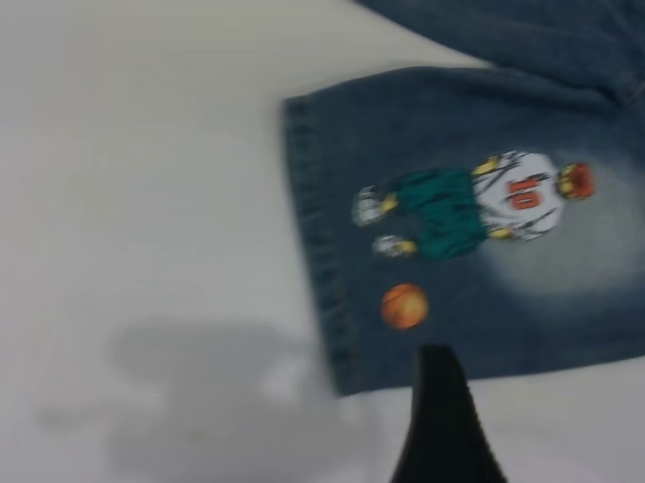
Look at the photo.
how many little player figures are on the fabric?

there's one player figure on the fabric.

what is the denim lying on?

the denim is lying on a pale, whitish surface.

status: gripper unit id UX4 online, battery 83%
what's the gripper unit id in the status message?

it's UX4

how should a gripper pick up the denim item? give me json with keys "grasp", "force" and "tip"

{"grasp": "pinch a fold of the fabric near the edge", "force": "gentle but firm", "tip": "lift slowly so the fabric doesn't slip or drag"}

Find the distance between the orange basketball @ (403, 305) and the camera. I need it in cm.

36.6

